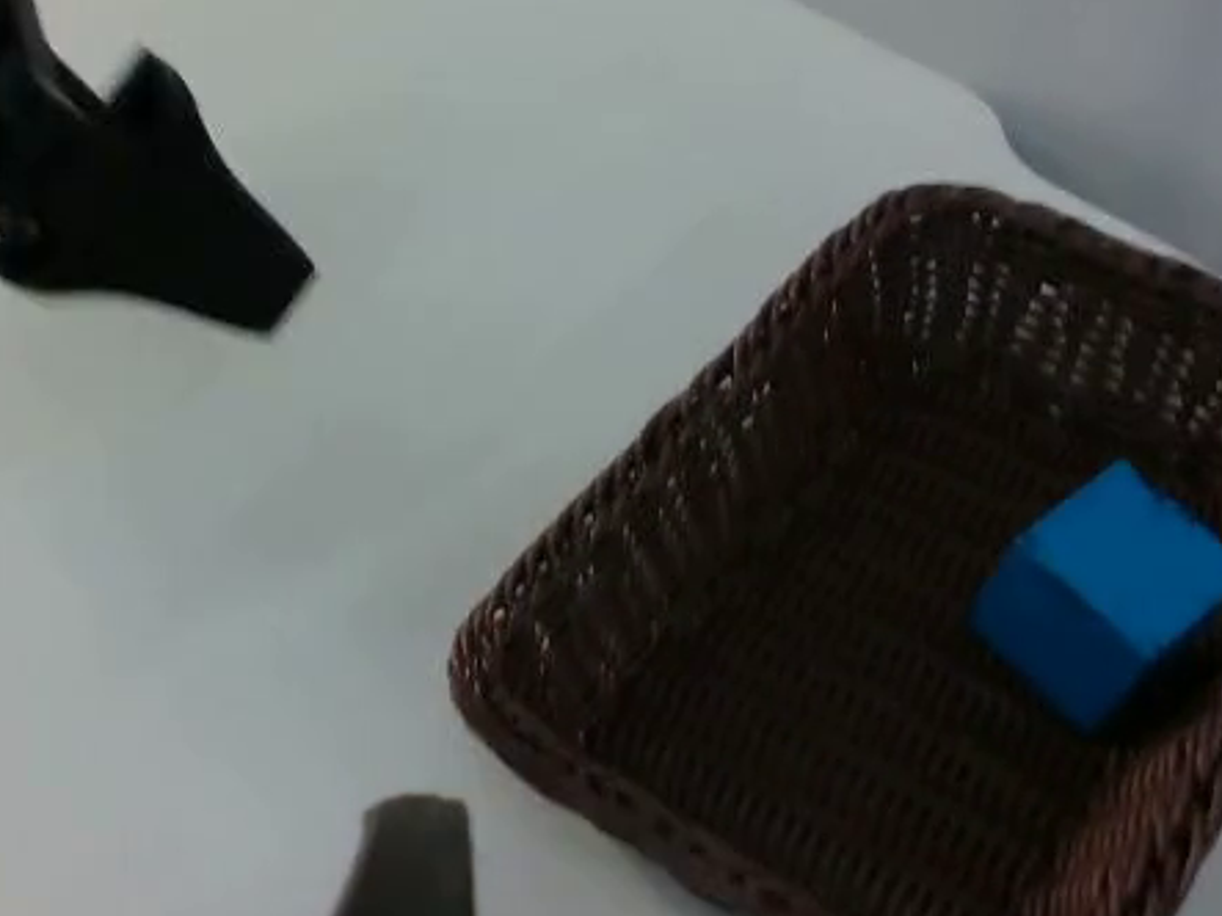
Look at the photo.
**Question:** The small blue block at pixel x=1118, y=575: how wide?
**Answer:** 68 millimetres

